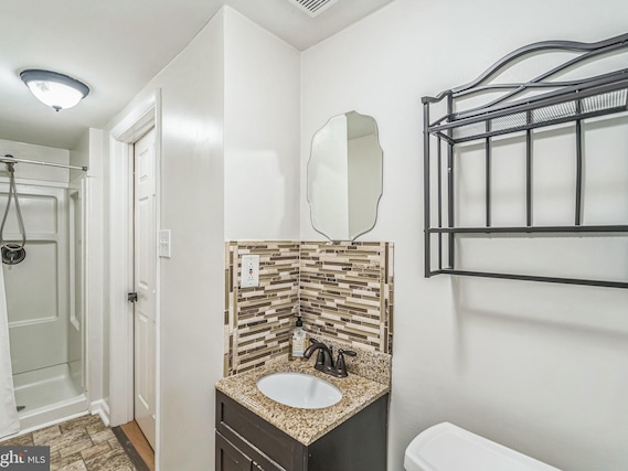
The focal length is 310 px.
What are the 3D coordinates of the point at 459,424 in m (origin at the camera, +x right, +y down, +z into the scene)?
(0.49, 0.63, 1.01)

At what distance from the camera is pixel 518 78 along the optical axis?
0.91 m

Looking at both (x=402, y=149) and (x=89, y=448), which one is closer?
(x=402, y=149)

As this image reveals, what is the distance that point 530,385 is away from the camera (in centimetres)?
87

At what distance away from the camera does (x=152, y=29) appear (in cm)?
139

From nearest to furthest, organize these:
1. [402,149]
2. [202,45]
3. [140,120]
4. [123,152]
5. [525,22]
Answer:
1. [525,22]
2. [402,149]
3. [202,45]
4. [140,120]
5. [123,152]

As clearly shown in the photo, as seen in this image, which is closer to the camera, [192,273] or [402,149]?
[402,149]

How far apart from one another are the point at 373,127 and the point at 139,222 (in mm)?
1903

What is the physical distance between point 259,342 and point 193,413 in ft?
1.47

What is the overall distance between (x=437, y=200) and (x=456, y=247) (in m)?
0.18

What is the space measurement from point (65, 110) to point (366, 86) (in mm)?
2192

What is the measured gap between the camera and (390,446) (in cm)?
120

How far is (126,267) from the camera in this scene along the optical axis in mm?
2417

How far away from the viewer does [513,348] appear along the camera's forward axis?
90cm

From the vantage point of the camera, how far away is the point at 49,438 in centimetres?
227

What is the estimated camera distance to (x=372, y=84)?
1270 millimetres

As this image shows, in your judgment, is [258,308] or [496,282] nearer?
[496,282]

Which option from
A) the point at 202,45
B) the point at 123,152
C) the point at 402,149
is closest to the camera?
the point at 402,149

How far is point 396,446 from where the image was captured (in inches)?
46.5

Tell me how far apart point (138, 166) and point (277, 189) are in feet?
4.87

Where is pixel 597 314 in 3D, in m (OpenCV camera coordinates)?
(0.74, 0.21, 0.78)

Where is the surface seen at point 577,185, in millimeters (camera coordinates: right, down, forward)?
(695, -131, 782)

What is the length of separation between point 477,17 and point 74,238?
372 cm
